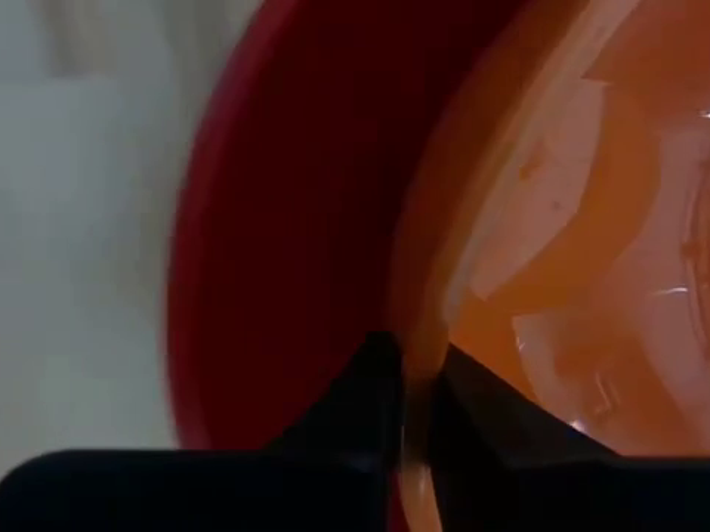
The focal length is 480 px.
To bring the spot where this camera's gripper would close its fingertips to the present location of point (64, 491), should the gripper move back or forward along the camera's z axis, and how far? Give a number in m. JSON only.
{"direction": "back", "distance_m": 0.074}

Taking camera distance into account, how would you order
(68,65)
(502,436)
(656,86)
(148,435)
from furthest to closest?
1. (148,435)
2. (68,65)
3. (656,86)
4. (502,436)

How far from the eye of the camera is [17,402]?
0.18m

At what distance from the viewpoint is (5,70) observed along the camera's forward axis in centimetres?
16.8

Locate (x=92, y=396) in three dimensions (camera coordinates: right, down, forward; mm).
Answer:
(-105, 53, 191)

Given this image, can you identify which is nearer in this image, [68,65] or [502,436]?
[502,436]

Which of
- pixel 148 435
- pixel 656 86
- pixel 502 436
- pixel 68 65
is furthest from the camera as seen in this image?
pixel 148 435

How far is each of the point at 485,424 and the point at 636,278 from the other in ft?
0.38

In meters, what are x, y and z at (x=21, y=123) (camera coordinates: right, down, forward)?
(-0.120, -0.051, 0.171)

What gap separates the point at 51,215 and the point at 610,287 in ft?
0.65

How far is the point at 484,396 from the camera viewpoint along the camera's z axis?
7.4cm

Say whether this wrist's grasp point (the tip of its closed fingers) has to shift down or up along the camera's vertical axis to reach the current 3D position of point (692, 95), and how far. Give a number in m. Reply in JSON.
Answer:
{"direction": "up", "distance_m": 0.070}

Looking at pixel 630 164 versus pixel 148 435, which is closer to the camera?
pixel 630 164

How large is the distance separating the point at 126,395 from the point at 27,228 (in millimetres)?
75

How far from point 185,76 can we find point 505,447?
180mm

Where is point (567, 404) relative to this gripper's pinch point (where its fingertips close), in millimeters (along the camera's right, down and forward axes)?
(56, 25, 42)

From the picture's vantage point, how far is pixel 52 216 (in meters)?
0.18

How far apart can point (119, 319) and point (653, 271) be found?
0.20m

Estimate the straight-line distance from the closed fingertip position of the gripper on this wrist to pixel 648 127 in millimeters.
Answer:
104

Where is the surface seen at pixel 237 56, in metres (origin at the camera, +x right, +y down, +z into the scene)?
(-0.043, -0.076, 0.175)

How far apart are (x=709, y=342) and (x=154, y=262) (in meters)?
0.20

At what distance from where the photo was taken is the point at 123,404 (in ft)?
0.64

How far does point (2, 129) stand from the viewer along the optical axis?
0.557 ft

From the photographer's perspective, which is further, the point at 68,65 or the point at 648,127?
the point at 68,65

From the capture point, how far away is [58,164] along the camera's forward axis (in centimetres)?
17.7

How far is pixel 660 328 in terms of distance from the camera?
0.518 feet

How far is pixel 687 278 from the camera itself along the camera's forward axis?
0.518 feet
